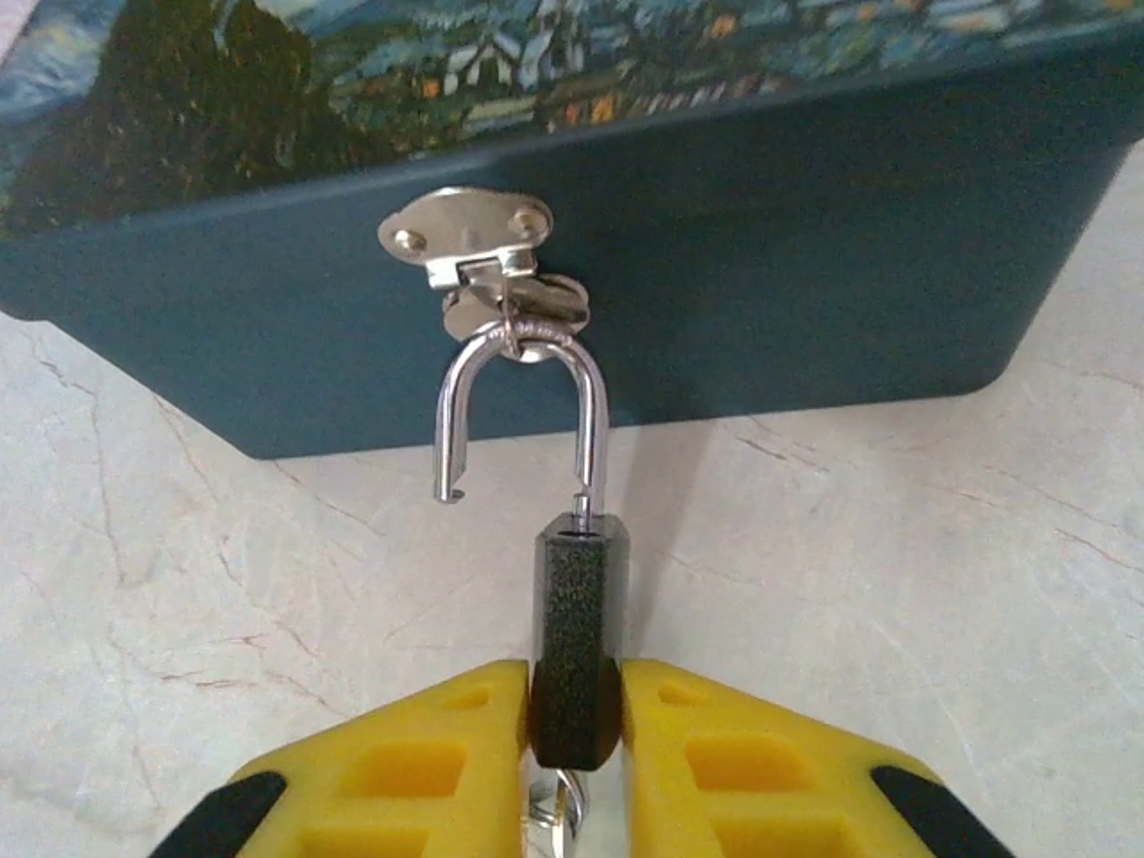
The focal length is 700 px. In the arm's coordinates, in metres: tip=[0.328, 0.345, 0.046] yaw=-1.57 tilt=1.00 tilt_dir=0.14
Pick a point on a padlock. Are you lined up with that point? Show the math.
Padlock: at (578, 608)
Going straight down, the gripper lands at: (574, 696)
Error right in the picture ~ 0.003 m
Error up in the picture ~ 0.009 m
Picture right, in the arm's axes = (cos(yaw), sin(yaw)) = (cos(-1.57), sin(-1.57)) = (0.001, -1.000)
Picture up, in the arm's axes = (-sin(yaw), cos(yaw)) = (1.000, 0.001)
Move = error right * picture right + error up * picture up = 0.003 * (0.001, -1.000) + 0.009 * (1.000, 0.001) = (0.009, -0.003) m
Target = tip + move = (0.328, 0.345) + (0.009, -0.003) = (0.337, 0.342) m
Length of the move = sqrt(0.009**2 + (-0.003)**2) = 0.009 m
Lined up (within 0.02 m)? 0.009 < 0.02, so yes
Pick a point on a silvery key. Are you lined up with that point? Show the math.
Silvery key: at (558, 814)
Going straight down, the gripper lands at: (574, 696)
Error right in the picture ~ -0.007 m
Error up in the picture ~ -0.013 m
Picture right, in the arm's axes = (cos(yaw), sin(yaw)) = (cos(-1.57), sin(-1.57)) = (0.001, -1.000)
Picture up, in the arm's axes = (-sin(yaw), cos(yaw)) = (1.000, 0.001)
Move = error right * picture right + error up * picture up = -0.007 * (0.001, -1.000) + (-0.013) * (1.000, 0.001) = (-0.013, 0.007) m
Target = tip + move = (0.328, 0.345) + (-0.013, 0.007) = (0.315, 0.352) m
Length of the move = sqrt((-0.013)**2 + 0.007**2) = 0.015 m
Lined up (within 0.02 m)? 0.015 < 0.02, so yes
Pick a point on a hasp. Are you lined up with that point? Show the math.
Hasp: at (469, 229)
Going straight down, the gripper lands at: (574, 696)
Error right in the picture ~ -0.004 m
Error up in the picture ~ 0.048 m
Picture right, in the arm's axes = (cos(yaw), sin(yaw)) = (cos(-1.57), sin(-1.57)) = (0.001, -1.000)
Picture up, in the arm's axes = (-sin(yaw), cos(yaw)) = (1.000, 0.001)
Move = error right * picture right + error up * picture up = -0.004 * (0.001, -1.000) + 0.048 * (1.000, 0.001) = (0.048, 0.004) m
Target = tip + move = (0.328, 0.345) + (0.048, 0.004) = (0.376, 0.349) m
Length of the move = sqrt(0.048**2 + 0.004**2) = 0.048 m
Lined up (within 0.02 m)? 0.048 >= 0.02, so no
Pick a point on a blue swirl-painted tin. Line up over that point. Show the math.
Blue swirl-painted tin: at (805, 215)
Going straight down, the gripper lands at: (574, 696)
Error right in the picture ~ 0.036 m
Error up in the picture ~ 0.053 m
Picture right, in the arm's axes = (cos(yaw), sin(yaw)) = (cos(-1.57), sin(-1.57)) = (0.001, -1.000)
Picture up, in the arm's axes = (-sin(yaw), cos(yaw)) = (1.000, 0.001)
Move = error right * picture right + error up * picture up = 0.036 * (0.001, -1.000) + 0.053 * (1.000, 0.001) = (0.053, -0.036) m
Target = tip + move = (0.328, 0.345) + (0.053, -0.036) = (0.381, 0.309) m
Length of the move = sqrt(0.053**2 + (-0.036)**2) = 0.064 m
Lined up already (within 0.02 m)? 0.064 >= 0.02, so no
